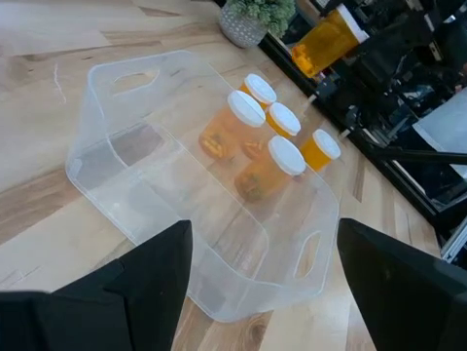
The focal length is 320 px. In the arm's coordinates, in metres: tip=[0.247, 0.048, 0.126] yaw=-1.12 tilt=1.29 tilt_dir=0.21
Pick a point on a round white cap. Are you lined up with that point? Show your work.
Round white cap: at (258, 86)
Going straight down, the gripper lands at: (114, 349)
Gap right in the image: about 0.056 m
Gap up in the image: about 0.283 m
Image right, in the arm's axes = (cos(yaw), sin(yaw)) = (cos(-1.12), sin(-1.12)) = (0.436, -0.900)
Image up, in the arm's axes = (-sin(yaw), cos(yaw)) = (0.900, 0.436)
Move = gap right * image right + gap up * image up = 0.056 * (0.436, -0.900) + 0.283 * (0.900, 0.436) = (0.279, 0.073) m
Target = tip + move = (0.247, 0.048) + (0.279, 0.073) = (0.526, 0.121) m
Length of the move = sqrt(0.279^2 + 0.073^2) = 0.288 m
Lined up (within 0.02 m)? 0.288 >= 0.02, so no
